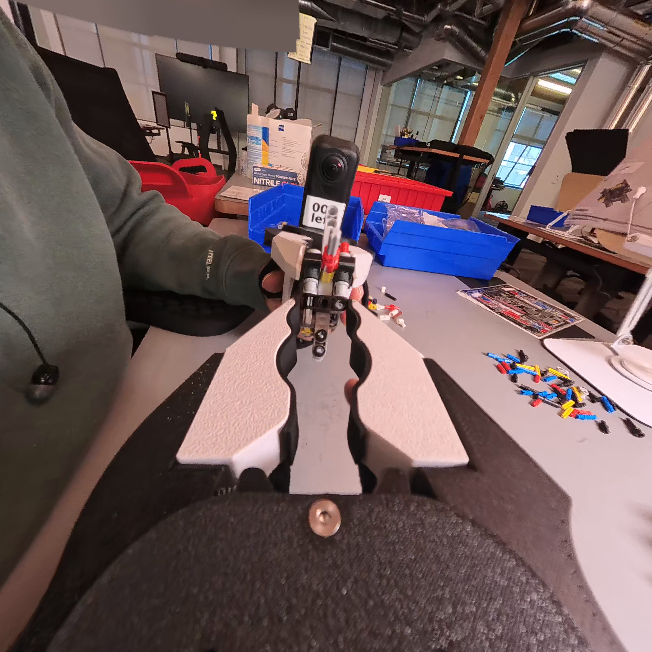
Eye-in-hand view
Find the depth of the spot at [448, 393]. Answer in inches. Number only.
3.1
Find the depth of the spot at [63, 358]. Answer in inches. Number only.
7.2
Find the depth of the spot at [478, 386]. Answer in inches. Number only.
12.5
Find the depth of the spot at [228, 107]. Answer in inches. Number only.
178.7
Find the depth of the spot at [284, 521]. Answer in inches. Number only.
1.9
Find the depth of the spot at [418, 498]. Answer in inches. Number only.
2.1
